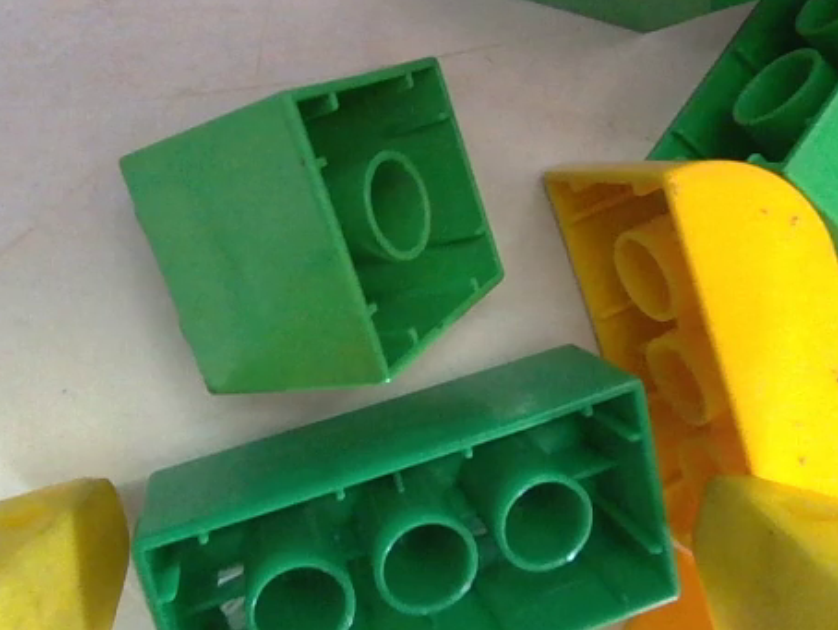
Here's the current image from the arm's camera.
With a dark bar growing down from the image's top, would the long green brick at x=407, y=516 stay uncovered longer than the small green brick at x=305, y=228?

Yes.

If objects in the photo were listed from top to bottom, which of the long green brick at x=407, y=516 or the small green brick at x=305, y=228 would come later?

The long green brick.

